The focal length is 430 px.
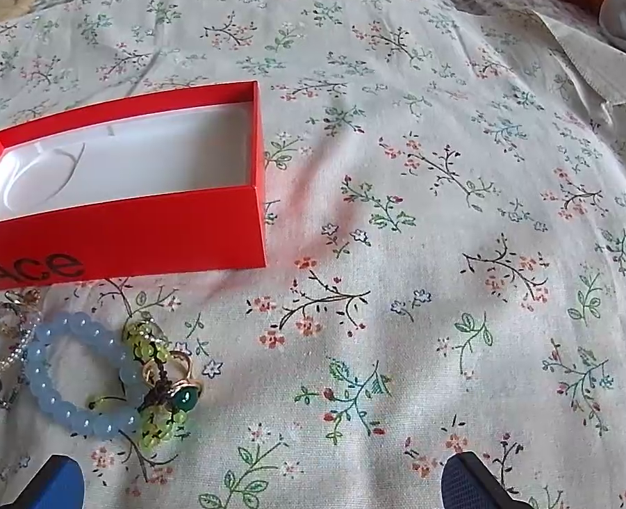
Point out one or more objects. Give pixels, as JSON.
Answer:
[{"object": "gold ring", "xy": [185, 386]}]

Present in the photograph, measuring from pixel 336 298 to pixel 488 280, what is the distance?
8.6 centimetres

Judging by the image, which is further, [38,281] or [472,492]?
[38,281]

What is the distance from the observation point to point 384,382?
18.7cm

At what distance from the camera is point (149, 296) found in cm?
20.5

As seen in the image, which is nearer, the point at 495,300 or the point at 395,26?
the point at 495,300

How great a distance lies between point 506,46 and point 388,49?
0.151 m

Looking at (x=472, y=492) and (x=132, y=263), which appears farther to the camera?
(x=132, y=263)

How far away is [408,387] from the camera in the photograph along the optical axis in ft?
0.607

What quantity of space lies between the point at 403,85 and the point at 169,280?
270 mm

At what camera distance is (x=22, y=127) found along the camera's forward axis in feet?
0.734

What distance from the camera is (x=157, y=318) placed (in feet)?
0.656

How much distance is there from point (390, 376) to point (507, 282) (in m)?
0.089

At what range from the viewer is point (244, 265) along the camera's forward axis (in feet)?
0.715

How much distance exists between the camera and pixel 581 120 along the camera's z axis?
1.181 ft

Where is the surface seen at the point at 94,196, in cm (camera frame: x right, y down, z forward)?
(-11.5, -3.5, 20.8)

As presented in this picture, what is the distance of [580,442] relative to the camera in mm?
168

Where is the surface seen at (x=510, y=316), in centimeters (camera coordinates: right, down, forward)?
(10.5, 2.8, 20.9)
